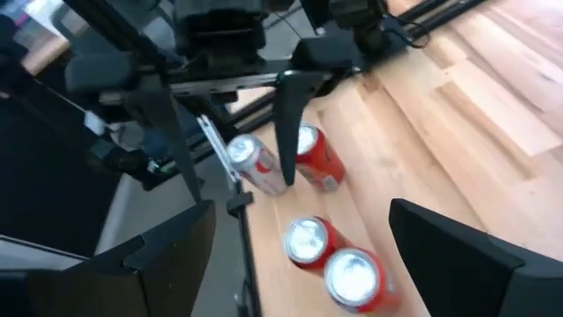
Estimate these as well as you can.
Relative to the camera, point [52, 179] is deeper than point [256, 203] by 137.3 cm.
The image puts point [523, 260] at a depth of 6.0 cm.
The z-distance from the camera to point [21, 246] is 164.2 cm.
The straight-line distance between point [247, 140] and point [64, 258] is 202.8 cm.
The scene depth at point [445, 295] is 7.7 cm.
Point [64, 258] has a depth from the camera of 183.0 cm.
The distance from the camera to point [247, 140] is 46.5 cm.
Point [52, 179] and point [445, 295] are 244.2 cm apart.
